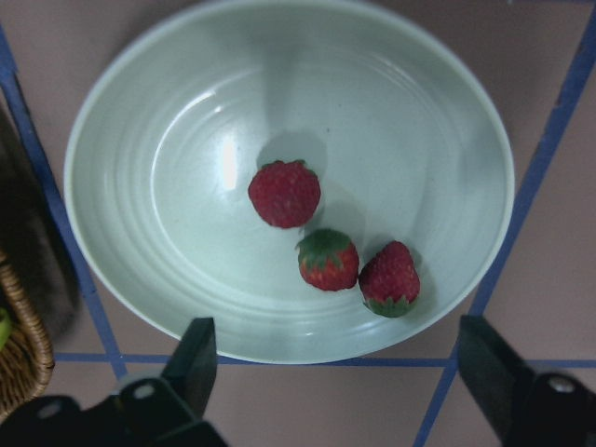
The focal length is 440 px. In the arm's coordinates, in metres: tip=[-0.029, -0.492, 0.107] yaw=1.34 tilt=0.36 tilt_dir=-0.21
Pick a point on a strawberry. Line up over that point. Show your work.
Strawberry: at (284, 190)
Spot straight below the gripper: (329, 222)
Offset right in the picture ≈ -0.020 m
Offset up in the picture ≈ 0.032 m
Picture right, in the arm's axes = (cos(yaw), sin(yaw)) = (cos(1.34), sin(1.34)) = (0.229, 0.973)
Picture up, in the arm's axes = (-sin(yaw), cos(yaw)) = (-0.973, 0.229)
Move = offset right · picture right + offset up · picture up = -0.020 · (0.229, 0.973) + 0.032 · (-0.973, 0.229) = (-0.036, -0.012) m
Goal = tip + move = (-0.029, -0.492) + (-0.036, -0.012) = (-0.065, -0.504) m
Length of the move = √((-0.036)² + (-0.012)²) = 0.038 m
Lined up already (within 0.02 m)? 0.038 ≥ 0.02, so no
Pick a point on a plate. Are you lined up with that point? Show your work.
Plate: at (233, 88)
Spot straight below the gripper: (329, 222)
Offset right in the picture ≈ -0.039 m
Offset up in the picture ≈ 0.071 m
Picture right, in the arm's axes = (cos(yaw), sin(yaw)) = (cos(1.34), sin(1.34)) = (0.229, 0.973)
Picture up, in the arm's axes = (-sin(yaw), cos(yaw)) = (-0.973, 0.229)
Move = offset right · picture right + offset up · picture up = -0.039 · (0.229, 0.973) + 0.071 · (-0.973, 0.229) = (-0.078, -0.022) m
Goal = tip + move = (-0.029, -0.492) + (-0.078, -0.022) = (-0.107, -0.514) m
Length of the move = √((-0.078)² + (-0.022)²) = 0.081 m
Lined up (within 0.02 m)? 0.081 ≥ 0.02, so no
